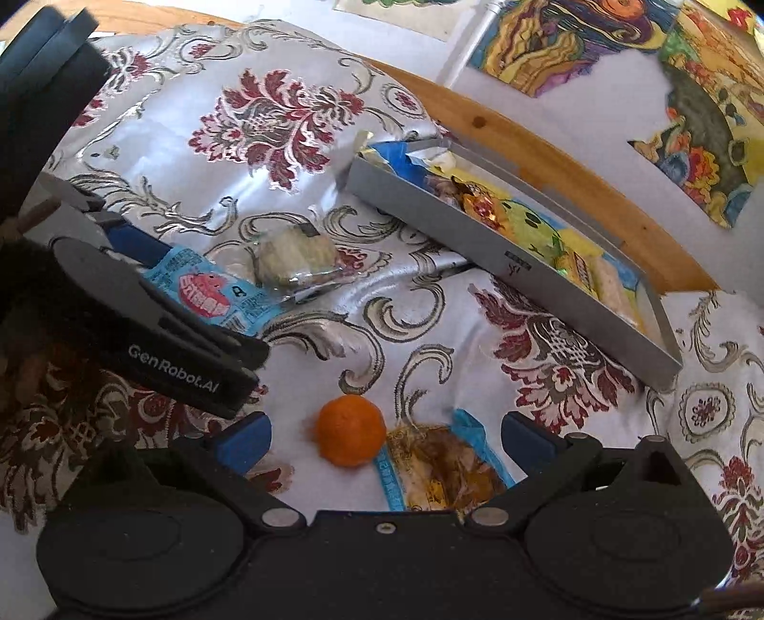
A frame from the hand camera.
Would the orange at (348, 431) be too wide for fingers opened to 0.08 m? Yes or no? no
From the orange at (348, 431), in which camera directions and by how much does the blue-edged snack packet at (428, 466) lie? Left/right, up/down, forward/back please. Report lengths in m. 0.041 right; 0.024 down; 0.013 forward
